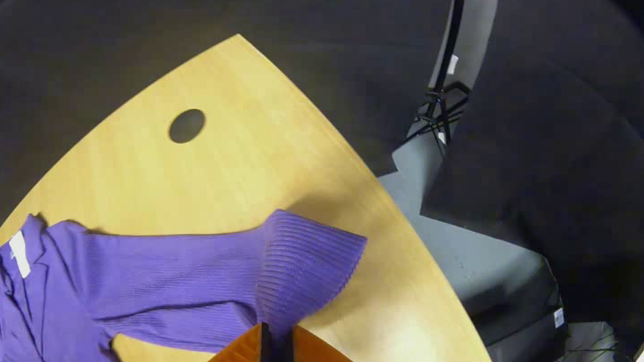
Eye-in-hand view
camera-to-table at pixel 193,177 distance: 30 cm
depth at the point at 30,264: 27 cm
depth reading for the point at 393,339: 21 cm
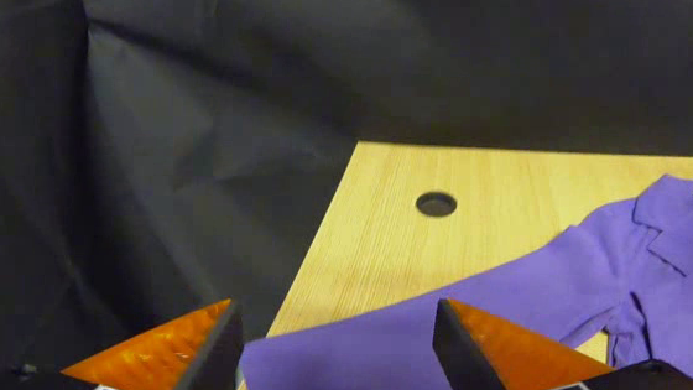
camera-to-table at pixel 392,224 distance: 53 cm
depth at the point at 477,183: 59 cm
depth reading for the point at 139,275: 69 cm
